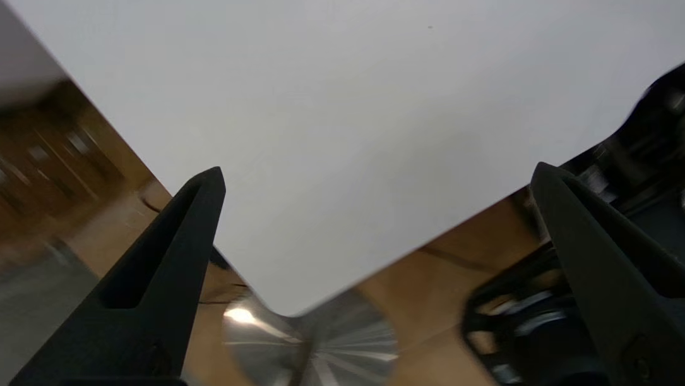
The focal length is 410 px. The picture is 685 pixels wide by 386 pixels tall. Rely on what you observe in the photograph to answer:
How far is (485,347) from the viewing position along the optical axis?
1.348 ft

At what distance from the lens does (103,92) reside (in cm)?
41.6

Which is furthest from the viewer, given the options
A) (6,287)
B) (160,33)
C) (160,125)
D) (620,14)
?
(6,287)

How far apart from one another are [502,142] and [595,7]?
0.130 metres

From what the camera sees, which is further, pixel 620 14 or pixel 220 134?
pixel 220 134

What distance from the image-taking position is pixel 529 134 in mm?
368

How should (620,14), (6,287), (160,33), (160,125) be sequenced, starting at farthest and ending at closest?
(6,287) > (160,125) > (160,33) > (620,14)

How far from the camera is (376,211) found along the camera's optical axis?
41.4cm

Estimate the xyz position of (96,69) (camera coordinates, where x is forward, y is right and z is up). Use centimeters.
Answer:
(40.9, -24.4, 12.3)

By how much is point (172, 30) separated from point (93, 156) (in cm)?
103.9

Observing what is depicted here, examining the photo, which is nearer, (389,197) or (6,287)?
(389,197)

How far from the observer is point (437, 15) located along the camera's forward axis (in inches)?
13.70

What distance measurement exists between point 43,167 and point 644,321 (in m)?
1.299

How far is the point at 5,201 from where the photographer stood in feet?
3.057

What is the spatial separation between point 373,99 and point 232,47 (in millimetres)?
140

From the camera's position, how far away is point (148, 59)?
39.8 cm

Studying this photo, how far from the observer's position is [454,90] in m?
0.365

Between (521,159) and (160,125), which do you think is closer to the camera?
(521,159)

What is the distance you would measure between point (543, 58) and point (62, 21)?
45.0 cm

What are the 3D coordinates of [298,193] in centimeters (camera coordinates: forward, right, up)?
(42.1, -4.5, -0.1)

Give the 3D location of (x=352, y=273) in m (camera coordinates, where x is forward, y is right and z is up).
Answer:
(0.441, 0.011, -0.087)

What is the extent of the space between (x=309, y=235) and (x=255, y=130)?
0.399 ft

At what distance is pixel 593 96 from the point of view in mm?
349
